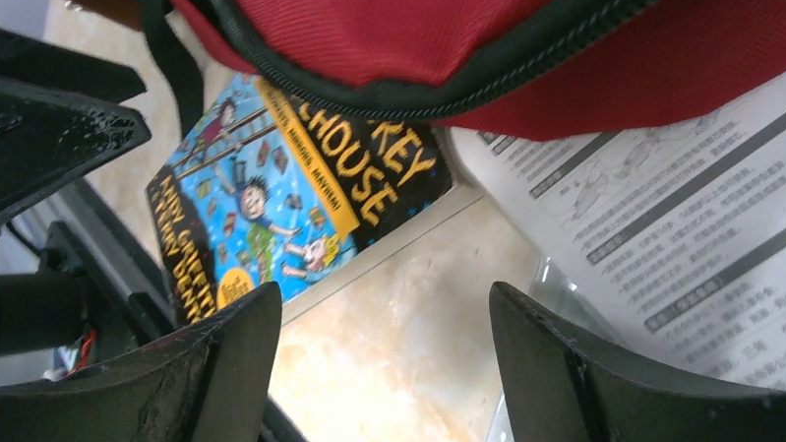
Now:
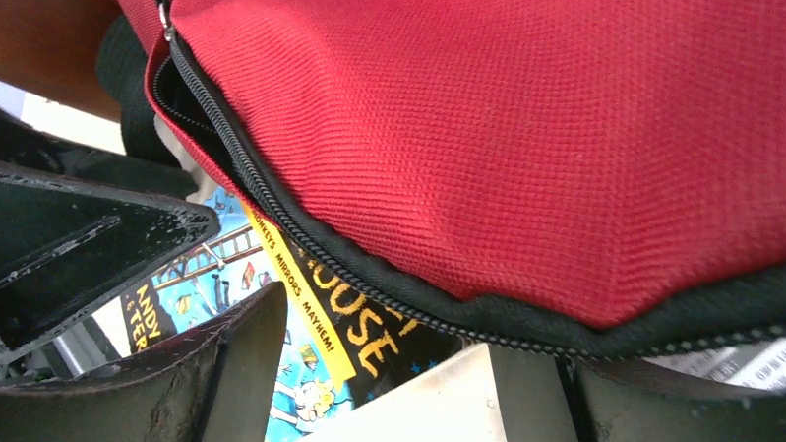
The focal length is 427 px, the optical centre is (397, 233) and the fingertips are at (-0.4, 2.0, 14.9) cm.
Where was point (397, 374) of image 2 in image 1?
[395, 219]
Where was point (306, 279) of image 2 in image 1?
[317, 148]
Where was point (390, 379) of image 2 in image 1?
[388, 224]
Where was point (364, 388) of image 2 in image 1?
[366, 235]
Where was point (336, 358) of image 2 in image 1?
[342, 215]
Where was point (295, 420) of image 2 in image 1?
[305, 273]
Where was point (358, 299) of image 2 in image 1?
[363, 159]
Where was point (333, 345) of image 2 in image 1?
[340, 203]
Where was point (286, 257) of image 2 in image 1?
[299, 130]
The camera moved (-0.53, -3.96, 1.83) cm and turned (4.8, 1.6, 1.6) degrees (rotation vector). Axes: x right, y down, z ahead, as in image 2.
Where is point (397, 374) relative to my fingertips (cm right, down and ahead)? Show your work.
Same point in image 1: (395, 219)
Lens distortion: small
Corrected for the turn = (395, 219) rotated by (-4.8, -1.6, -1.6) degrees = (383, 255)
Shift in y = 255 − 374 = -119 px
Pixels from centre = 255 − 233 = 22 px
Depth = (focal length × move down − pixels from centre × move ahead) ÷ shift = (427 × (-3.96) − 22 × 1.83) ÷ (-119) = (-1690.92 − 40.26) ÷ (-119) = -1731.18 ÷ (-119) = 14.5 cm
Right of the camera = (x − centre x) × depth ÷ focal length = (397 − 397) × 14.5 ÷ 427 = 0.0 cm
Down from the camera = (y − centre y) × depth ÷ focal length = (374 − 233) × 14.5 ÷ 427 = 4.8 cm
From the fingertips = (right, down, depth) − fingertips = (0.0, 4.8, 14.5) − (-0.4, 2.0, 14.9) = (0.4, 2.8, -0.4) cm
Is that point where the fingertips would close? maybe
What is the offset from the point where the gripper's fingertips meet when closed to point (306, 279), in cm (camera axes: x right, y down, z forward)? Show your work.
Same point in image 1: (317, 148)
Lens distortion: small
Corrected for the turn = (317, 148) rotated by (-4.8, -1.6, -1.6) degrees = (304, 187)
Shift in y = 187 − 279 = -92 px
Pixels from centre = 187 − 233 = -46 px
Depth = (focal length × move down − pixels from centre × move ahead) ÷ shift = (427 × (-3.96) − (-46) × 1.83) ÷ (-92) = (-1690.92 − (-84.18)) ÷ (-92) = -1606.74 ÷ (-92) = 17.5 cm
Right of the camera = (x − centre x) × depth ÷ focal length = (306 − 397) × 17.5 ÷ 427 = -3.7 cm
Down from the camera = (y − centre y) × depth ÷ focal length = (279 − 233) × 17.5 ÷ 427 = 1.9 cm
From the fingertips = (right, down, depth) − fingertips = (-3.7, 1.9, 17.5) − (-0.4, 2.0, 14.9) = (-3.3, -0.1, 2.6) cm
Is that point where the fingertips would close? no
